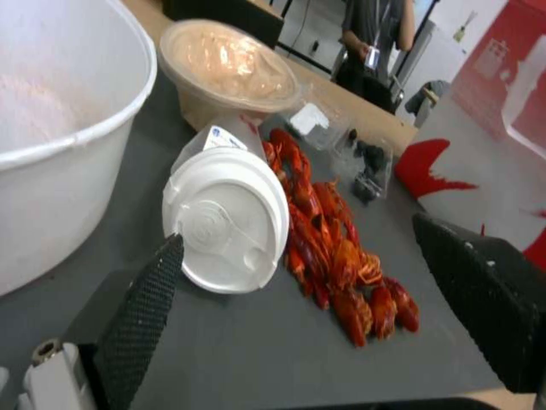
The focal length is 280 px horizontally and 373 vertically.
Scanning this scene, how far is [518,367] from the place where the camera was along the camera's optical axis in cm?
7.3

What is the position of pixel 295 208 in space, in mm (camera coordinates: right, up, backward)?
(26, 0, -302)

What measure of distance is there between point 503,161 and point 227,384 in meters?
0.478

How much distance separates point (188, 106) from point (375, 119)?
0.582 m

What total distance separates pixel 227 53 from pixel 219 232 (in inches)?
10.71

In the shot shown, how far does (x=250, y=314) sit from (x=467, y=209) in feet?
1.402

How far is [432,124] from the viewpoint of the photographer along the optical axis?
50.6 cm

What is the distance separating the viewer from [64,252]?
0.593ft

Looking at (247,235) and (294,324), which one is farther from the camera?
(294,324)

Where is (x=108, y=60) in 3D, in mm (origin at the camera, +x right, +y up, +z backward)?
(-137, 93, -231)

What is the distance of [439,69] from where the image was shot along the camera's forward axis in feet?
9.084

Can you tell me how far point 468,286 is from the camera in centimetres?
8.9

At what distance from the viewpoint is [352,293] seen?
0.259 metres

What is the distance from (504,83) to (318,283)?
15.71 inches

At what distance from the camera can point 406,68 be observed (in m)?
2.751

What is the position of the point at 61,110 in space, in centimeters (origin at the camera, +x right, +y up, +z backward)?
(-19.6, 6.8, -25.5)

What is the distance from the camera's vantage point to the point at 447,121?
19.07 inches

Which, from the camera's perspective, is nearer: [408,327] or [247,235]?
[247,235]

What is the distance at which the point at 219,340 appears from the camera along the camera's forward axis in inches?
8.09

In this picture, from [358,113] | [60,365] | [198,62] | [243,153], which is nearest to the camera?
[60,365]

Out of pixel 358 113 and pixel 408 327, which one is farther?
pixel 358 113

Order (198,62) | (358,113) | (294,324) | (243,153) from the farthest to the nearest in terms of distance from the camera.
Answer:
(358,113)
(198,62)
(294,324)
(243,153)

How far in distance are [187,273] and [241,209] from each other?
0.054m
